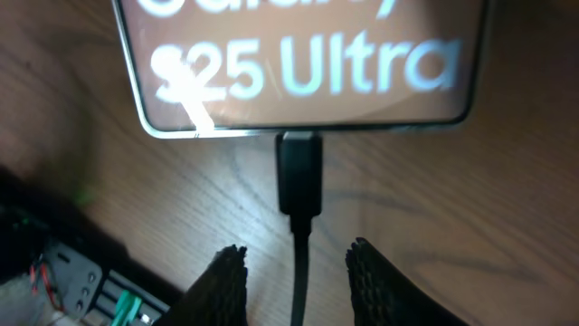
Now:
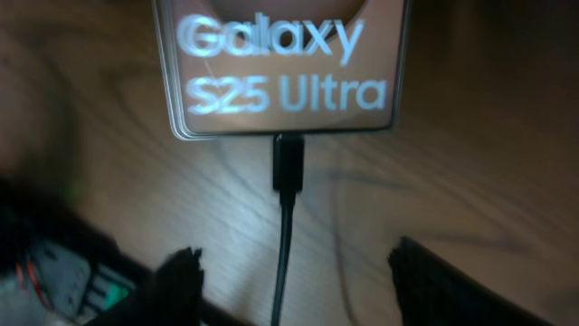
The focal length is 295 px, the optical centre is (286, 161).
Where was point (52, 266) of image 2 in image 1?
[65, 269]
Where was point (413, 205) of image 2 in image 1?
[424, 227]
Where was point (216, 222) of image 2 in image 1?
[227, 233]
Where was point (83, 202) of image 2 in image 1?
[96, 206]
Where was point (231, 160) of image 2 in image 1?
[245, 174]
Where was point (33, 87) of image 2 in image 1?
[52, 91]
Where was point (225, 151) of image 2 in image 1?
[240, 164]
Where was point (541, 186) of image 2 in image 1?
[553, 217]
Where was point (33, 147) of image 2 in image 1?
[49, 150]
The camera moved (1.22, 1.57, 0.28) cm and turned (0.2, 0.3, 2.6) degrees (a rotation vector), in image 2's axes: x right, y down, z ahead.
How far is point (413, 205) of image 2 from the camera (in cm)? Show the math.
In image 1: (424, 227)
Lens distortion: small
With the camera's turn undone = (424, 227) rotated by (-0.2, -0.3, -2.6) degrees = (425, 222)
Parallax in y = 222 - 205 = 17 px
Pixels from centre = 222 - 161 = 61 px
Depth = (focal length × move down - pixels from centre × move ahead) / parallax = (295 × 1.57 - 61 × 0.28) / 17 = (463.15 - 17.08) / 17 = 446.07 / 17 = 26.2 cm
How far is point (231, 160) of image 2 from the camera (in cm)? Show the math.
In image 1: (245, 174)
Lens distortion: small
With the camera's turn undone = (245, 174) rotated by (-0.2, -0.3, -2.6) degrees = (244, 177)
Parallax in y = 177 - 160 = 17 px
Pixels from centre = 177 - 161 = 16 px
Depth = (focal length × move down - pixels from centre × move ahead) / parallax = (295 × 1.57 - 16 × 0.28) / 17 = (463.15 - 4.48) / 17 = 458.67 / 17 = 27.0 cm
